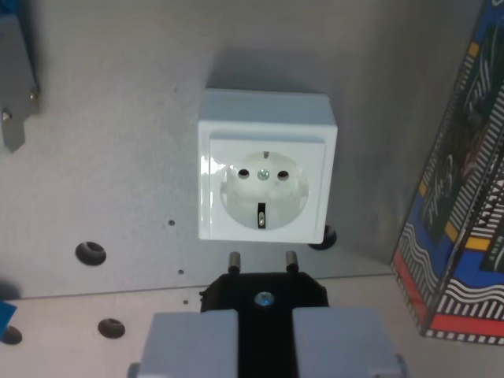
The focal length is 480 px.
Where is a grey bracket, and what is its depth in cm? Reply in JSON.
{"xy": [17, 86], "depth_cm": 22.0}
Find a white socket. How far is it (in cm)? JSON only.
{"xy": [267, 166], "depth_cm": 22.6}
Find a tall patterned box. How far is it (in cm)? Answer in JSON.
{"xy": [465, 220], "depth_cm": 21.3}
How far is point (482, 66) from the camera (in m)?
0.218
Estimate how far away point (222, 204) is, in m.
0.218
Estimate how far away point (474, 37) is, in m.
0.229
